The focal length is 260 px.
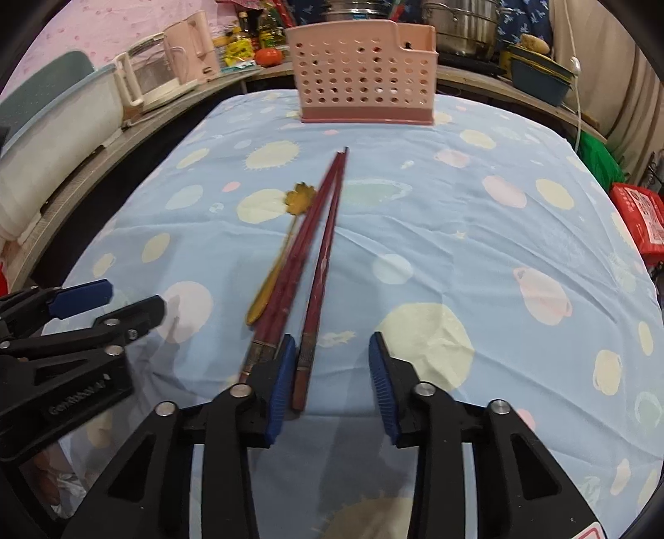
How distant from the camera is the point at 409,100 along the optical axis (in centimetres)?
26.2

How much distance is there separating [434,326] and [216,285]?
0.138 metres

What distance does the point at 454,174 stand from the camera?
0.679 ft

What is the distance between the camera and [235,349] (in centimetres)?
13.3

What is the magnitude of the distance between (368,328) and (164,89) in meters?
0.732

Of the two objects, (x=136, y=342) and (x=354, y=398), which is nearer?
(x=354, y=398)

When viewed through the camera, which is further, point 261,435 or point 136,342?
point 136,342

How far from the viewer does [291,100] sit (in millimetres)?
399

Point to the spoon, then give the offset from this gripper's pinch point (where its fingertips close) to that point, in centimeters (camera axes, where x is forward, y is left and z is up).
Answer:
[286,244], offset (4.6, 3.4, 6.1)

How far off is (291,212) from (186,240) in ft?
0.304

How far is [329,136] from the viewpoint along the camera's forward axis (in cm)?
27.1

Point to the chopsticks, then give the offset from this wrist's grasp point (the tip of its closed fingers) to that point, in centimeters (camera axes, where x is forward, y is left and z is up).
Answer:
(325, 249), offset (3.6, 0.6, 5.5)

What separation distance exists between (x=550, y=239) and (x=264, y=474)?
0.251 meters

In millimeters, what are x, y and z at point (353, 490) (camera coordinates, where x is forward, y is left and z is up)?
(86, -9, -95)

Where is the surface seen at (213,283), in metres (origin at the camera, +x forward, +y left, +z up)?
(0.161, 0.082, -0.003)

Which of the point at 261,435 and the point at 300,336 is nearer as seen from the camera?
the point at 261,435

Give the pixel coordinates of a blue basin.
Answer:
(540,78)

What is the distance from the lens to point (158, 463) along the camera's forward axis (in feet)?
0.133

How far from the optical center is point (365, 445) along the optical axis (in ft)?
0.324

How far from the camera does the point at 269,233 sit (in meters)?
0.183
